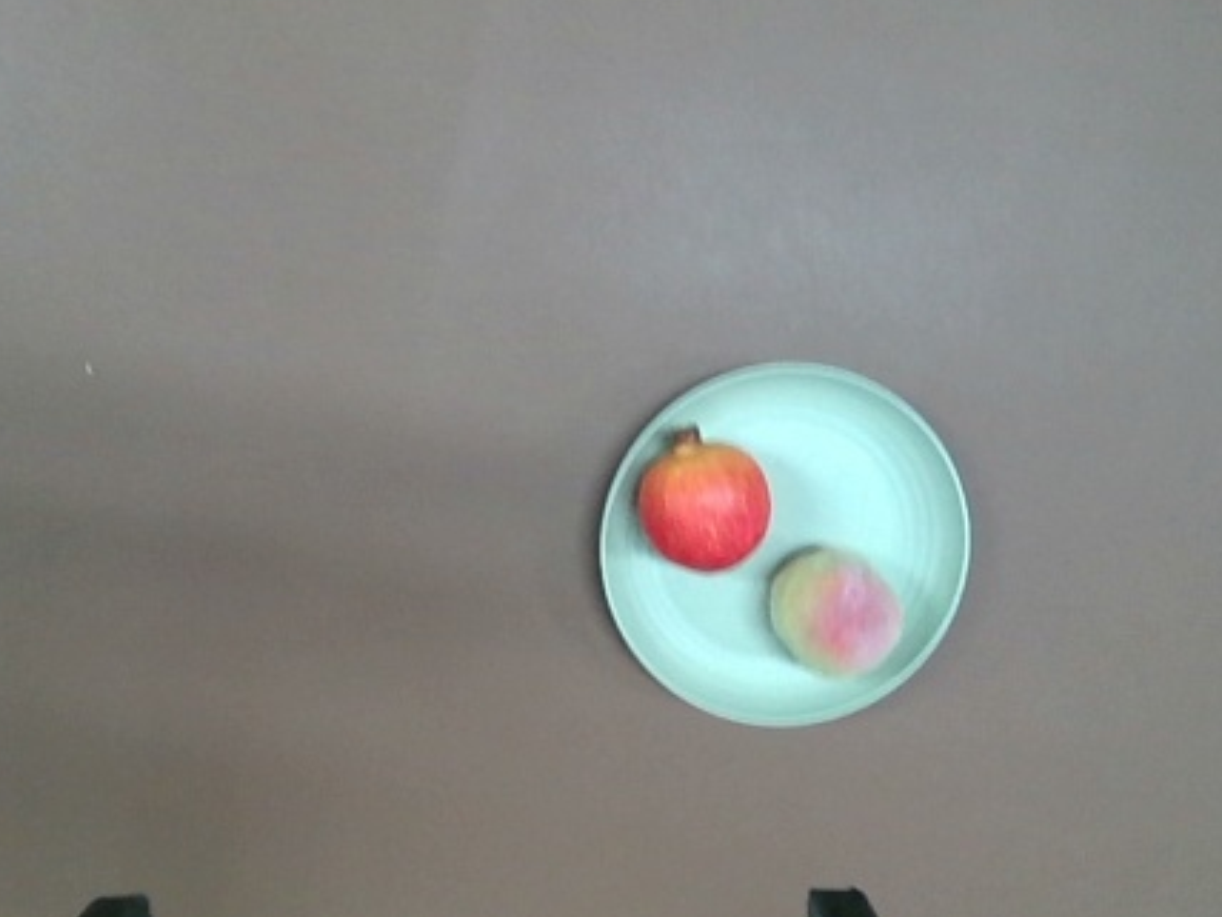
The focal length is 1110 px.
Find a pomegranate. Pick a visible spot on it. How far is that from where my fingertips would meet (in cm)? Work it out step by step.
Where the fingertips would meet: pixel (481, 909), depth ≈ 16.4 cm
Pomegranate: pixel (703, 507), depth ≈ 61.9 cm
Ahead = object depth - fingertip depth = 61.9 - 16.4 = 45.5 cm
Right of the fingertips ≈ 9.4 cm
Down from the fingertips ≈ -6.0 cm
Straight-line distance = √(ahead² + right² + down²) = √(45.5² + 9.4² + (-6.0)²) = 46.8 cm
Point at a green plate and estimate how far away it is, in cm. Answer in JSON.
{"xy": [877, 432], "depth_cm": 67.5}
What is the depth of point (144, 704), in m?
0.735
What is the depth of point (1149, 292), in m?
0.656
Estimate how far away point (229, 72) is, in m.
0.658
